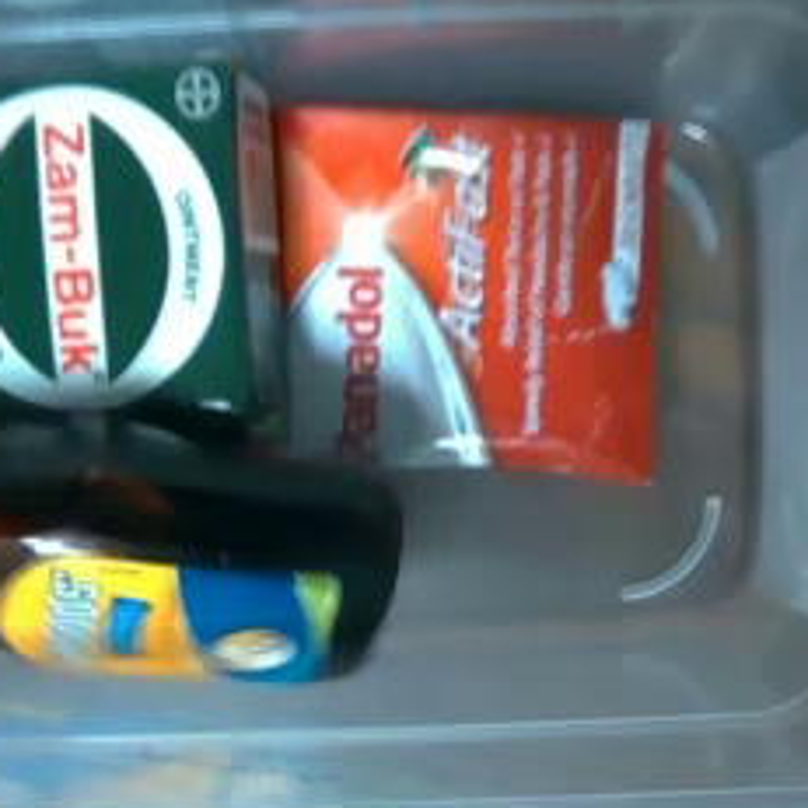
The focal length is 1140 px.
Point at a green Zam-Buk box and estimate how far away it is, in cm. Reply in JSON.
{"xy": [92, 187], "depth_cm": 20.3}
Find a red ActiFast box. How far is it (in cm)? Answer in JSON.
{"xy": [466, 218], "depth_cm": 22.3}
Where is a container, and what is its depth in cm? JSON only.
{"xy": [690, 648], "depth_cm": 26.8}
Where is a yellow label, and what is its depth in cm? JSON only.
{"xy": [92, 613], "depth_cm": 20.5}
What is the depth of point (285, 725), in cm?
26.7
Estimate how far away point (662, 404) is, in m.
0.26
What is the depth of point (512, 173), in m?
0.22
